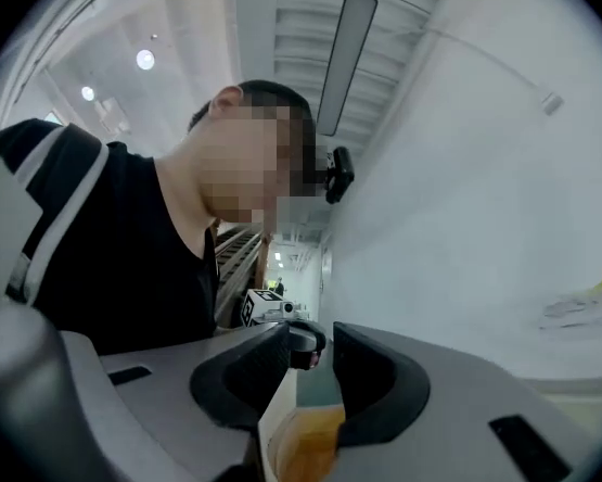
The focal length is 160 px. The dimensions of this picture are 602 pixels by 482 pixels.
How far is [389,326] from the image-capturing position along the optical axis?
3.263 ft

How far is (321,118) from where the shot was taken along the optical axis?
126.5cm

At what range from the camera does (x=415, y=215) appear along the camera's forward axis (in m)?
0.889

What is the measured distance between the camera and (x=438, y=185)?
697 millimetres

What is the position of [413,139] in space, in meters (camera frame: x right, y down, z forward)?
(0.778, -0.725, 0.900)

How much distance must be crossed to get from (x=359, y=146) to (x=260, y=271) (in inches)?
95.69

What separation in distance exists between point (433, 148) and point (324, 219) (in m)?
3.020

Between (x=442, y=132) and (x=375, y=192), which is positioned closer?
(x=442, y=132)

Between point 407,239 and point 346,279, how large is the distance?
1.259m

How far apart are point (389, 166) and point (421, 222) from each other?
0.660 meters

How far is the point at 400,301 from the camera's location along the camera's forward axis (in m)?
0.935

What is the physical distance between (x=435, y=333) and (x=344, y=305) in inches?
58.80

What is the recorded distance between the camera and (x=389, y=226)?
1.188m

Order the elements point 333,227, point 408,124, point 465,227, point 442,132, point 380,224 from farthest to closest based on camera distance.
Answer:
point 333,227
point 380,224
point 408,124
point 442,132
point 465,227

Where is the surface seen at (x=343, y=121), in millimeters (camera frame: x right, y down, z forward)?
(455, -1356, 1581)

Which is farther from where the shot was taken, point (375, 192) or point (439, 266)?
point (375, 192)

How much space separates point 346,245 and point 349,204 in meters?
0.606

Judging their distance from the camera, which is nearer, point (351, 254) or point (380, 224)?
point (380, 224)

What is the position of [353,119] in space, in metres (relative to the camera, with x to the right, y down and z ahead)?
(0.559, -1.358, 1.545)

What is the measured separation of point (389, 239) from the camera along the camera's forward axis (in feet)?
3.860

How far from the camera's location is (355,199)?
2.067m

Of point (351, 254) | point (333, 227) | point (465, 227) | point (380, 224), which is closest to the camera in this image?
point (465, 227)

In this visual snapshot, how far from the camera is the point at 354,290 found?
5.836ft
